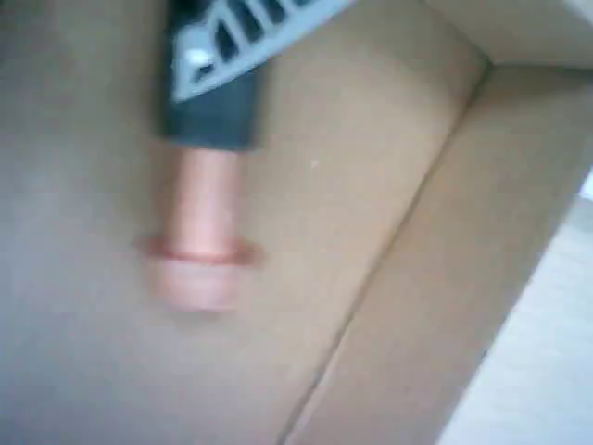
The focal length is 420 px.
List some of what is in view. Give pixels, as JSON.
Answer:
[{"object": "black sleeve", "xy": [211, 116]}, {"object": "copper bolt", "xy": [199, 250]}]

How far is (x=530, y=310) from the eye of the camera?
0.150 meters
